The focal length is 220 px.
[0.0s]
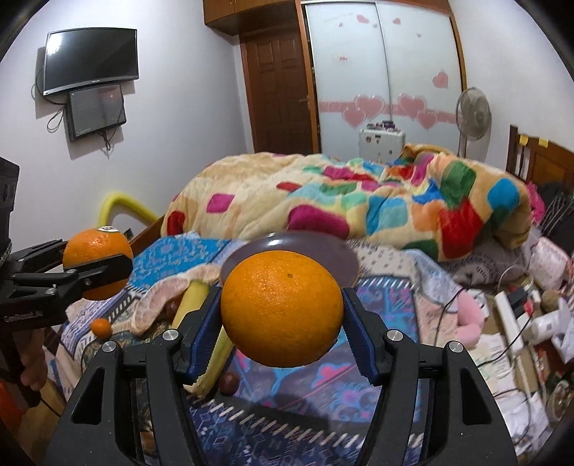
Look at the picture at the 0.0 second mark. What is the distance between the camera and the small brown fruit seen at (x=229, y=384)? 6.5 in.
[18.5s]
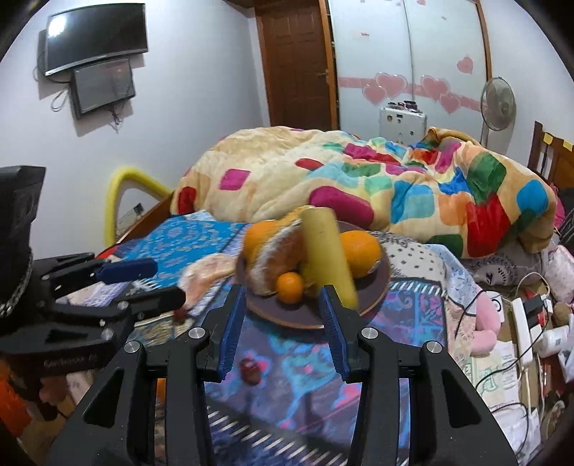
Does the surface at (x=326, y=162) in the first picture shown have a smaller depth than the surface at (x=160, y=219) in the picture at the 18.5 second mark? No.
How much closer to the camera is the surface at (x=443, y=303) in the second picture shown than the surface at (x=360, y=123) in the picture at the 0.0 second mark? 60.8 in.
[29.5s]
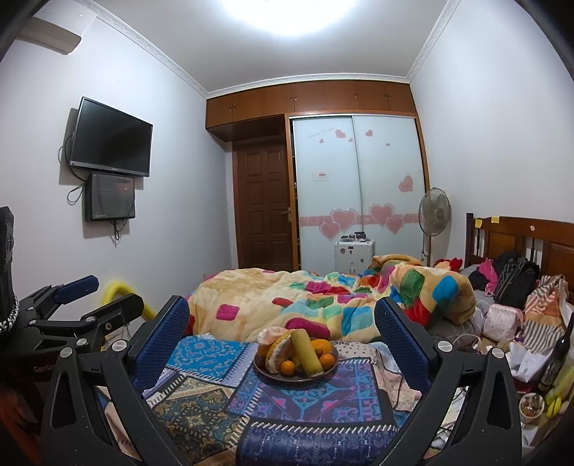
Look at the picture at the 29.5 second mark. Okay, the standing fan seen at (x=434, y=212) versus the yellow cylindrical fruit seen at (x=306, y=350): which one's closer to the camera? The yellow cylindrical fruit.
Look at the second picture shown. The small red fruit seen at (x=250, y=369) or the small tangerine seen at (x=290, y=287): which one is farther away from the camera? The small tangerine.
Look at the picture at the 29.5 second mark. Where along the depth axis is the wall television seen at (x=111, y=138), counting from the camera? 39.6 in.
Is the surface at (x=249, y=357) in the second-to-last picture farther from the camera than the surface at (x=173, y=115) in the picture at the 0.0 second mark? No.
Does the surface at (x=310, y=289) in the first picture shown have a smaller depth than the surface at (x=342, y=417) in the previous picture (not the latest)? Yes.
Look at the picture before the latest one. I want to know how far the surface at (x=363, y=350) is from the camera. 2.6 in.
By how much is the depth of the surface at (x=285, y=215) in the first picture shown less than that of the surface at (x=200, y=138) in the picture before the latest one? 43.7 in.
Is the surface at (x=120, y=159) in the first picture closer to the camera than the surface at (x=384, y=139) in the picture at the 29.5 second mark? Yes.
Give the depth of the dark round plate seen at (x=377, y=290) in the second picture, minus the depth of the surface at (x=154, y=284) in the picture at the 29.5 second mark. -53.3 in.
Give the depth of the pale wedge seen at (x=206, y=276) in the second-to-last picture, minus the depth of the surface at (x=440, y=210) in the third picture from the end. -8.0 in.
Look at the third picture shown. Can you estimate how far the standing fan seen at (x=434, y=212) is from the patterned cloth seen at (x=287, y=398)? 73.8 in.
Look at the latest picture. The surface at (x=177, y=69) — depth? 64.2 in.
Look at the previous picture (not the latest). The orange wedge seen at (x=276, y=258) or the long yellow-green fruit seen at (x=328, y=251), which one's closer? The long yellow-green fruit.
